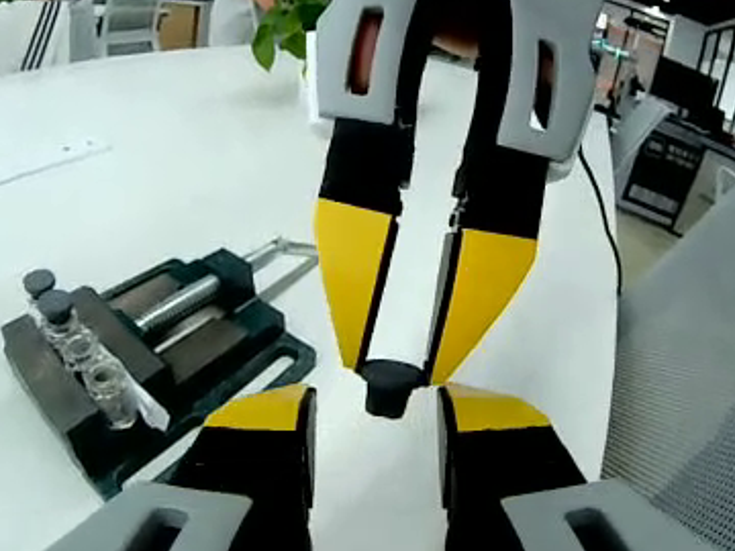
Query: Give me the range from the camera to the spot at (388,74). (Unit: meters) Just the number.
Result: 0.106
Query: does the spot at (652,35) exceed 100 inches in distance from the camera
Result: Yes
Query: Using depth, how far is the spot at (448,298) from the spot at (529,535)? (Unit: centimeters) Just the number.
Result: 7.0
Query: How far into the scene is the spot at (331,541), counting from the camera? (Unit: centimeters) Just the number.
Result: 17.2
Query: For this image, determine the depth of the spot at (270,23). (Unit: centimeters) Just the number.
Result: 63.0
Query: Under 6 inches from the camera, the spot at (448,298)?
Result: Yes
